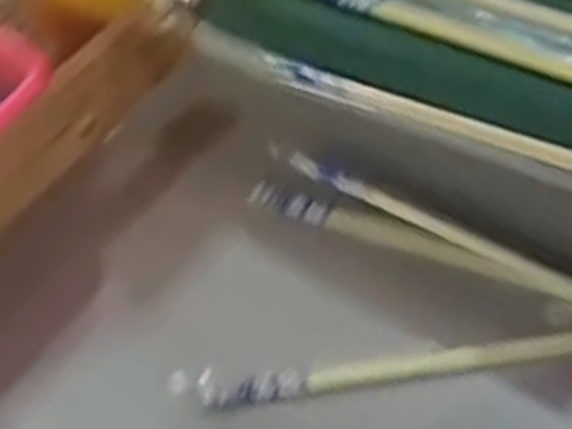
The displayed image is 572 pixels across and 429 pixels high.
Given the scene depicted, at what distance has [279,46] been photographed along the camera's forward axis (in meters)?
0.61

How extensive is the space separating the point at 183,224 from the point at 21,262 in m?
0.11

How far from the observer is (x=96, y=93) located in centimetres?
68.0

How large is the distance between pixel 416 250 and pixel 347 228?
1.99 inches

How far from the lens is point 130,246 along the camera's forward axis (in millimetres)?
645

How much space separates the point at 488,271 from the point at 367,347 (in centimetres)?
8.7

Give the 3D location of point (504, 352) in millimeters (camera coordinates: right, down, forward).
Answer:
(121, 76, 523)

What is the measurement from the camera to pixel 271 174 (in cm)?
64.3

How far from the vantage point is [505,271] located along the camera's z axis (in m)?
0.56

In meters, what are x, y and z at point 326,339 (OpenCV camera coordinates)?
(0.026, 0.076, 0.597)

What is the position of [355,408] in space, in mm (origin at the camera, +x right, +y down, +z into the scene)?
(40, 107, 538)

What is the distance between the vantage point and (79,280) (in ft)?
2.17

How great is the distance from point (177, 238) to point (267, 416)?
14.9 centimetres

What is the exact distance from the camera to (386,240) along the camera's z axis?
59.4 cm

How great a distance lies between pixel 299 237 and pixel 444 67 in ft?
0.50

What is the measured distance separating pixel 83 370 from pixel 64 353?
0.101 ft

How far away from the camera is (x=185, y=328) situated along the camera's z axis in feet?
2.08

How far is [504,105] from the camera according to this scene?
0.51m
